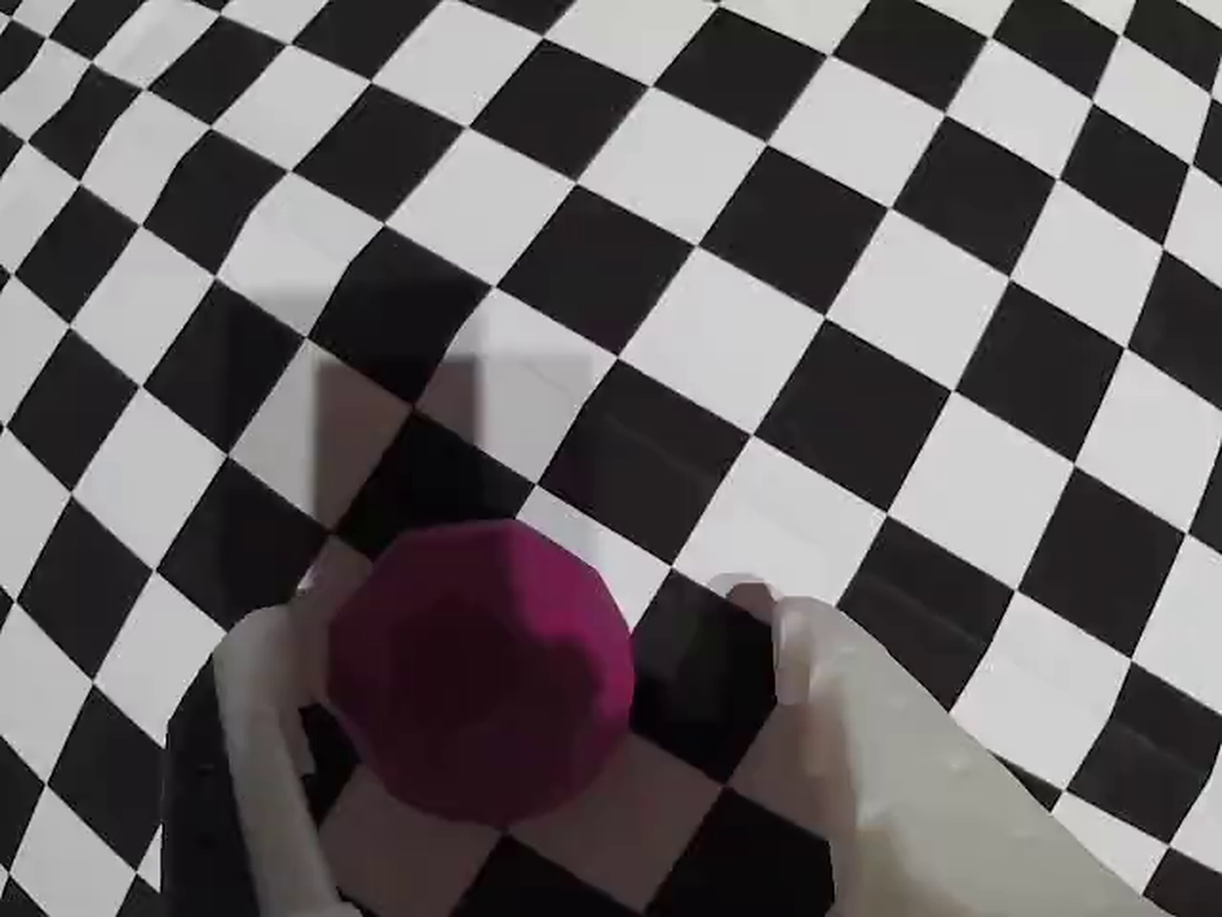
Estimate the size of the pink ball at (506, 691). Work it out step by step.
Physical size ≈ 3.1 cm
Opposite edges: (364, 585), (603, 764)
Size in pixels = √((603 - 364)² + (764 - 585)²) = 299 px
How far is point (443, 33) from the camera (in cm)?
15.3
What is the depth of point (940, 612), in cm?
12.9
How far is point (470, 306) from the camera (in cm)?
14.0
